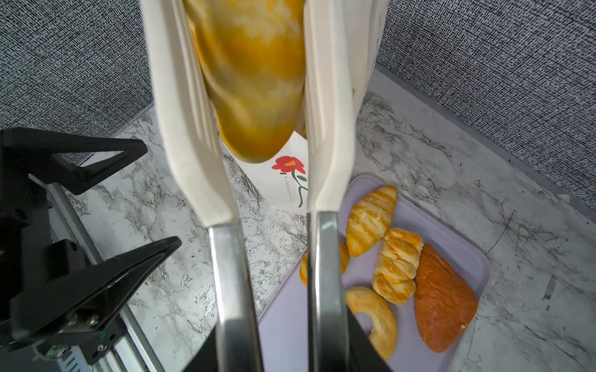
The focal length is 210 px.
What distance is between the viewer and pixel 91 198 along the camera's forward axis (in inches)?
18.07

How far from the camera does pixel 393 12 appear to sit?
17.12 inches

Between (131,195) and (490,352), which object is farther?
(131,195)

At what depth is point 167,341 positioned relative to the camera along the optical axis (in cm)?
36.7

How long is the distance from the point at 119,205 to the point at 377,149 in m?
0.564

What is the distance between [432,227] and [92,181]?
494mm

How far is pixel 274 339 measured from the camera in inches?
13.82

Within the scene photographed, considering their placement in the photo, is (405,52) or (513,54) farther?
(405,52)

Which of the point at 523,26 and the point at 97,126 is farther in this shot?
the point at 97,126

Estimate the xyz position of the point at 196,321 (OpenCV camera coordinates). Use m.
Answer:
(-0.166, 0.239, 0.373)

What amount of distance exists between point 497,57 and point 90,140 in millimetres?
581

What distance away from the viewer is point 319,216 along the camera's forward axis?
6.2 centimetres

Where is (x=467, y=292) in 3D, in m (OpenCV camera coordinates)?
(0.270, 0.161, 0.313)

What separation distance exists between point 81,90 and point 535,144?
3.065 feet

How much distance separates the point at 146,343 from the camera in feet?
1.217

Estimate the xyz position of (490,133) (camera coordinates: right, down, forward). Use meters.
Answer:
(0.426, -0.090, 0.440)

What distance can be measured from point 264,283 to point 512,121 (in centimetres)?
55.3

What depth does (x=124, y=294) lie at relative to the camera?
0.150 meters

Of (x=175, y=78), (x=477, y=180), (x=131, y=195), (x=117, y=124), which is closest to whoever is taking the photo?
(x=175, y=78)

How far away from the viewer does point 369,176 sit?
42.0 centimetres

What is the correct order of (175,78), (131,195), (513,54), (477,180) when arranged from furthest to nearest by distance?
(131,195)
(477,180)
(513,54)
(175,78)

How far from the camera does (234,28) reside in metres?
0.077

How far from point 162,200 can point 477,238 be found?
0.617 metres
